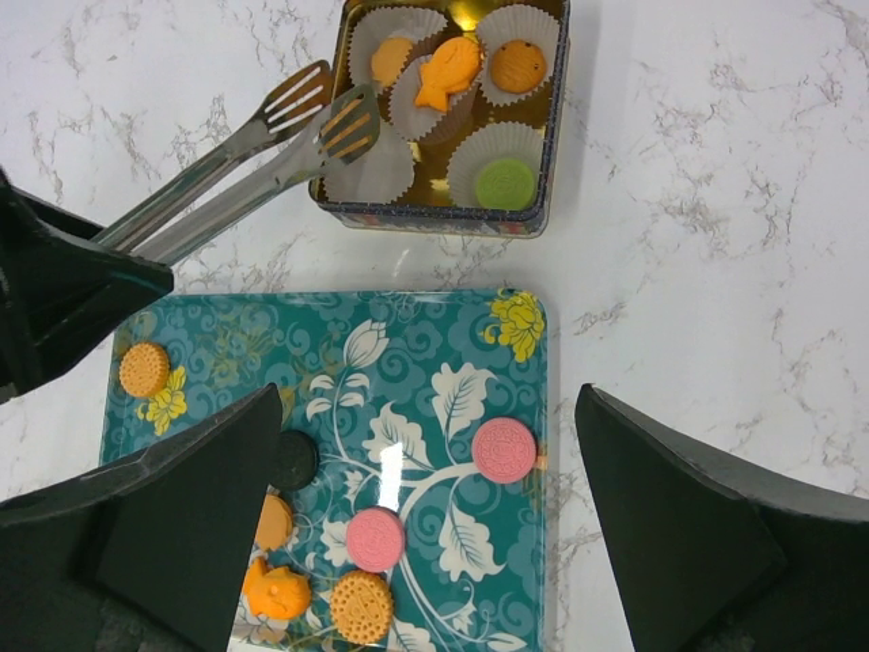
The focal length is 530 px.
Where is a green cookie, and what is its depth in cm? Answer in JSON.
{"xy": [505, 186], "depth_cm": 38.9}
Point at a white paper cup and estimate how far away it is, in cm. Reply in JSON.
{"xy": [518, 21], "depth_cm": 39.3}
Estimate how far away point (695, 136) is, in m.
0.370
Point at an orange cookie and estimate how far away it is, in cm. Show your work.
Position in the image: (145, 360)
Endpoints: (144, 342), (144, 397)
Apparent size = 397 - 342 = 55 px
Actual size: about 4.7 cm
Depth = focal length * actual size / apparent size = 530 * 4.7 / 55 = 45.3 cm
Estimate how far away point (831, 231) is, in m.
0.339
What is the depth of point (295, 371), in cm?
42.6
